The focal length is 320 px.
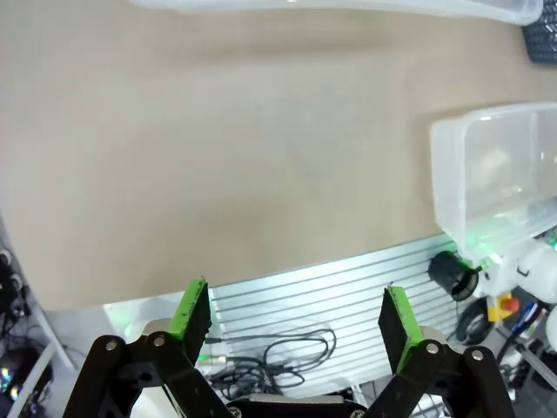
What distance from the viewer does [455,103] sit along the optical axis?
419 millimetres

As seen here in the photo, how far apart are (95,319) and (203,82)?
5.062 ft

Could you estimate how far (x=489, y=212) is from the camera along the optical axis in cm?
49.1

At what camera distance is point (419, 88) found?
40.6cm

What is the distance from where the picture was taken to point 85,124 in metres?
0.361

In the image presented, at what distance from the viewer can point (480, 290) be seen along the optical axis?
0.695m

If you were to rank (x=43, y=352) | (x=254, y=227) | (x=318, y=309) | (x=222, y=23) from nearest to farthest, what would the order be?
(x=222, y=23)
(x=254, y=227)
(x=318, y=309)
(x=43, y=352)

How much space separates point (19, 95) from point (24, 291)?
1.604 metres

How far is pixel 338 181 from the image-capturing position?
434 millimetres

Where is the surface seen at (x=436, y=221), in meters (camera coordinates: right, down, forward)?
(0.256, 0.013, 0.470)

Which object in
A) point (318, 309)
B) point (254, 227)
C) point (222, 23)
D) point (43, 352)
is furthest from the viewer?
point (43, 352)

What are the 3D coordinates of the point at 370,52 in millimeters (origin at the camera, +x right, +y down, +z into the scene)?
(126, -220, 382)

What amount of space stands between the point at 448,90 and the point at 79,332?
1907 millimetres

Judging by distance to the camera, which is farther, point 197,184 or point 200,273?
point 200,273

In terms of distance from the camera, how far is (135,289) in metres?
0.443

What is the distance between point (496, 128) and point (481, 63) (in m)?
0.116

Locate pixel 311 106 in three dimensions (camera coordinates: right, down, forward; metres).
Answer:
(0.043, -0.140, 0.397)

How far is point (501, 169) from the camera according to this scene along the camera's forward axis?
1.532 feet

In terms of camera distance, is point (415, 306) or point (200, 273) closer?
point (200, 273)

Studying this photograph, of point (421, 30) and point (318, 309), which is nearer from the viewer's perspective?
point (421, 30)

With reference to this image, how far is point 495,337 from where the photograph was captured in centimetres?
74.2

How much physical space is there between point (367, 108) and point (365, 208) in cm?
14.5

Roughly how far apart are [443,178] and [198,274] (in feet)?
1.249
